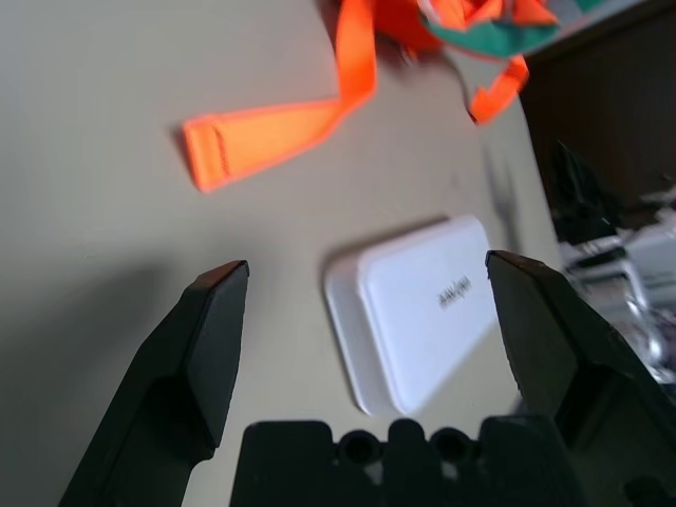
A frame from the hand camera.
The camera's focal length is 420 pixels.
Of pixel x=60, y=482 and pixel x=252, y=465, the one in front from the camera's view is pixel x=252, y=465.
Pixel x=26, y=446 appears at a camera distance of 4.5 inches.
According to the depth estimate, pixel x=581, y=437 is 3.0 inches from the camera.
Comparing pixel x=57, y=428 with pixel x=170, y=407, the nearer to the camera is pixel x=170, y=407.
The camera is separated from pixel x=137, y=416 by 2.7 inches.
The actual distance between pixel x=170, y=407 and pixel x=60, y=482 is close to 2.9 inches.
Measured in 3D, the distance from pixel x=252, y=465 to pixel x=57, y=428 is 3.7 inches.
